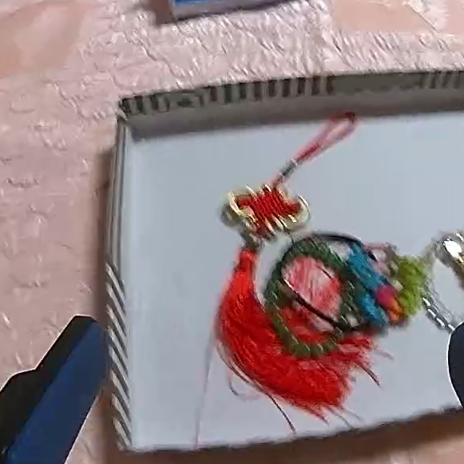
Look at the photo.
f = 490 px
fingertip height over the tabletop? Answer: 14.2 cm
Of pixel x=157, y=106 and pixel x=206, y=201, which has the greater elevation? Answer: Pixel x=157, y=106
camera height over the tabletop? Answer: 27.1 cm
